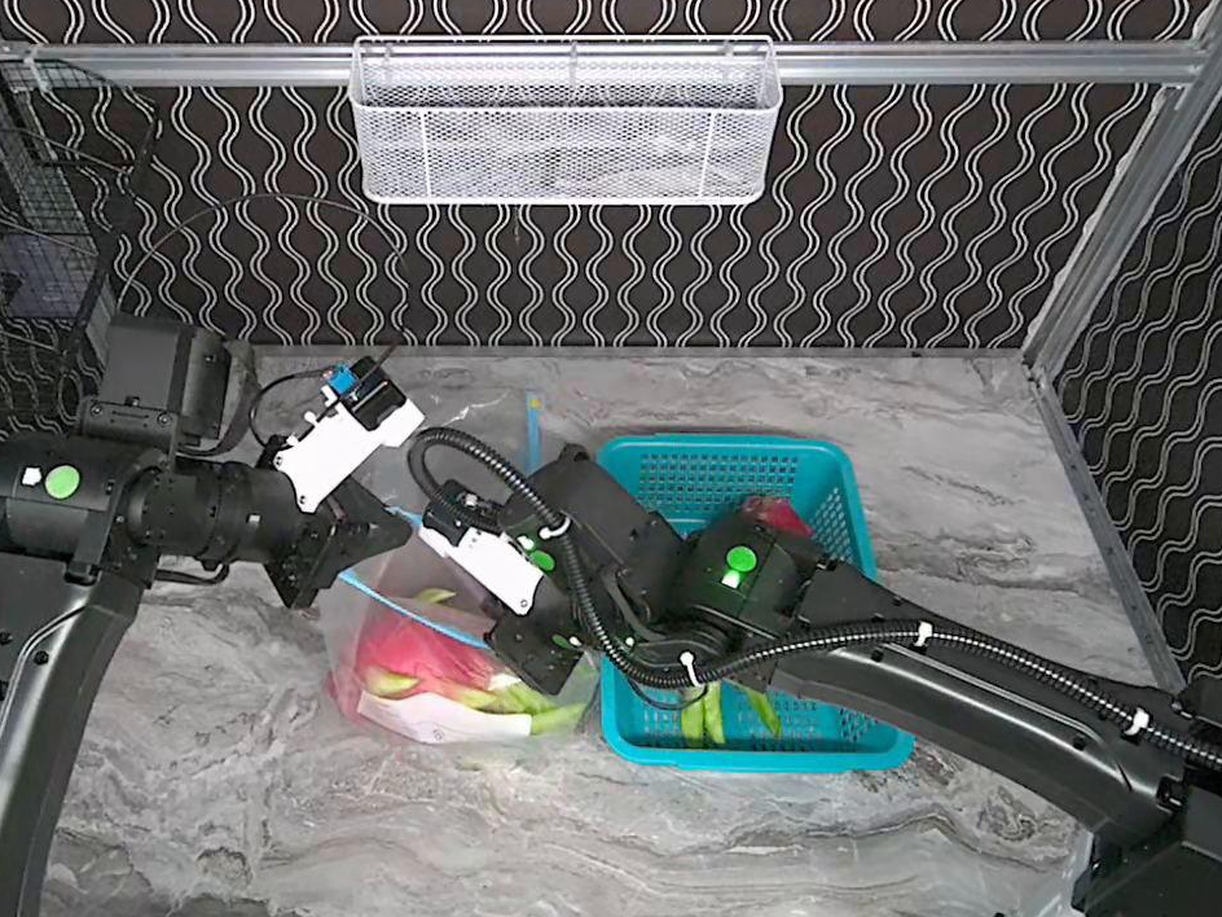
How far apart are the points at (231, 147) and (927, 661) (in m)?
0.90
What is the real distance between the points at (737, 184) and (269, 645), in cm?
64.6
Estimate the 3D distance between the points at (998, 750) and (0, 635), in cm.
45.1
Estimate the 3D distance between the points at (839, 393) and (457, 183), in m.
0.56
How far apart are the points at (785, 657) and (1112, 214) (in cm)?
88.3
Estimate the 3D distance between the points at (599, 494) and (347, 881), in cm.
50.6
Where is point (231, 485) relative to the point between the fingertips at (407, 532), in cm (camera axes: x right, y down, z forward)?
-8.5, -3.7, -11.6
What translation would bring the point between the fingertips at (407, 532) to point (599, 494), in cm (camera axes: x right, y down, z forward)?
12.3, -3.2, -14.0
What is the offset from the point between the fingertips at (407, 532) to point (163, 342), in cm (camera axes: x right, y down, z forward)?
-10.6, -11.2, -16.2
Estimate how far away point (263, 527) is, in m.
0.56
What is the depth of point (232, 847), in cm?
85.4
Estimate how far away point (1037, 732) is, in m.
0.45
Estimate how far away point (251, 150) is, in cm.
105.4
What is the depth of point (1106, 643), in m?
0.98
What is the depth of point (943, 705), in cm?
45.4
